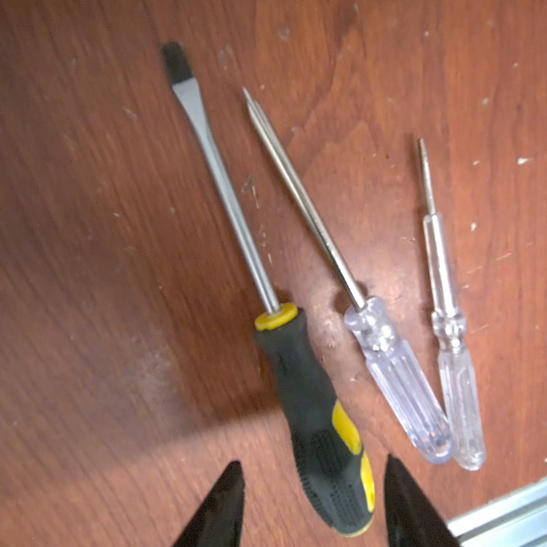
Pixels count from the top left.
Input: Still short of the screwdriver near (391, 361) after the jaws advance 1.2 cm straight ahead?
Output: Yes
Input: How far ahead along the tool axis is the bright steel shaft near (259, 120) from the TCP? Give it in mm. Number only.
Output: 41
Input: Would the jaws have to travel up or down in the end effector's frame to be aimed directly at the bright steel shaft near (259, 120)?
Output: up
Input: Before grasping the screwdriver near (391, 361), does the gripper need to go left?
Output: No
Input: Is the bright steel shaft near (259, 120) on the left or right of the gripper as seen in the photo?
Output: left
